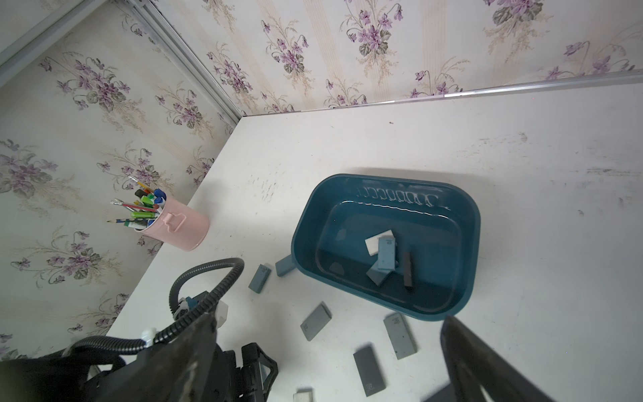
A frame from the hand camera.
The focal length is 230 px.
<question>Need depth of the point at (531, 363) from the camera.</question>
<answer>23.9 cm</answer>
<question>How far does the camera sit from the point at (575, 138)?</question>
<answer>32.8 cm</answer>
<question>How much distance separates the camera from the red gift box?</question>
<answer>Not visible</answer>
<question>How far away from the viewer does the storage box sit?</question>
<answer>37.2 cm</answer>
